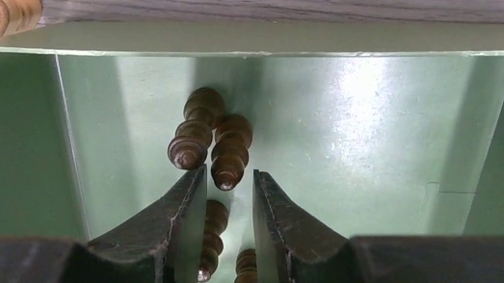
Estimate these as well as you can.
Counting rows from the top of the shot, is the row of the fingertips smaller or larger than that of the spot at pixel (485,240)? smaller
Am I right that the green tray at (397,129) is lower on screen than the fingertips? no
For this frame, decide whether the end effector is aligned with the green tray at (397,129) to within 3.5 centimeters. no
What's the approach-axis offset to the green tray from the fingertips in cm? 2.4 centimeters
